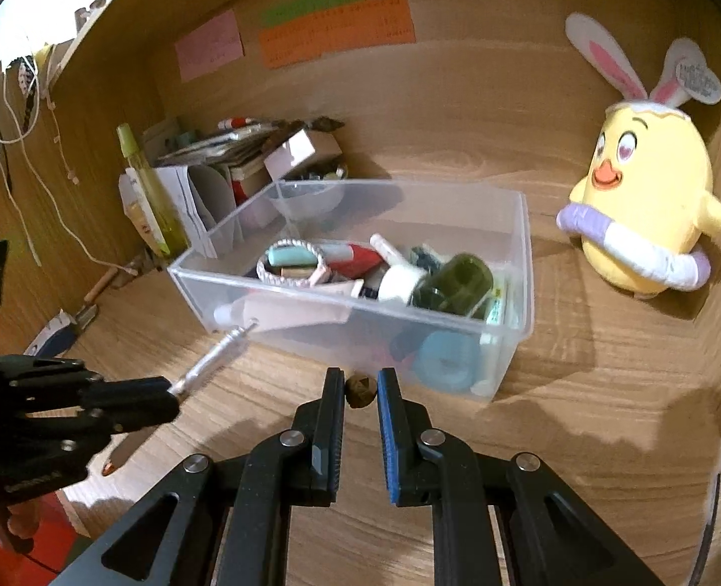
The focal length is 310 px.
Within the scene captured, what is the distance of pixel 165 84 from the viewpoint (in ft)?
1.257

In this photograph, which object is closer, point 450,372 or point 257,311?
point 450,372

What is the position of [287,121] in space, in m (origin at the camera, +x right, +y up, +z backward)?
(-0.102, 0.243, -0.382)

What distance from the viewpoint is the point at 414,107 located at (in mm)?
315

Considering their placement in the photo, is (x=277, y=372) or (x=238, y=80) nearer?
(x=277, y=372)

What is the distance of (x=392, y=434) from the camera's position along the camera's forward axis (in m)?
0.079

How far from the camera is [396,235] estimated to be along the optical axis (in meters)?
0.307

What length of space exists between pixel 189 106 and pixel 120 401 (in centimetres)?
50.9

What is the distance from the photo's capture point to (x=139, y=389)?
131 mm

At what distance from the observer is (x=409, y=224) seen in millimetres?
293

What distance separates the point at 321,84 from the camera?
13.02 inches

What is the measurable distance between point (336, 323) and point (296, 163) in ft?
0.790

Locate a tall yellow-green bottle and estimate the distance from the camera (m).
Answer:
[149, 190], 0.322 m

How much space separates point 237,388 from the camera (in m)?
0.218

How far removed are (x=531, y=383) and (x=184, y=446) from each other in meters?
0.251

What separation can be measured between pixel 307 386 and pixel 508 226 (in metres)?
0.216

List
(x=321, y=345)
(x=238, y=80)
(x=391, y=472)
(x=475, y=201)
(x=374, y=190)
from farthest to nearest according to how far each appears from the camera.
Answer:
(x=238, y=80), (x=374, y=190), (x=475, y=201), (x=321, y=345), (x=391, y=472)

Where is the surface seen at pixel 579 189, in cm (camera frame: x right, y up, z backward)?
(24.9, 11.9, -27.5)
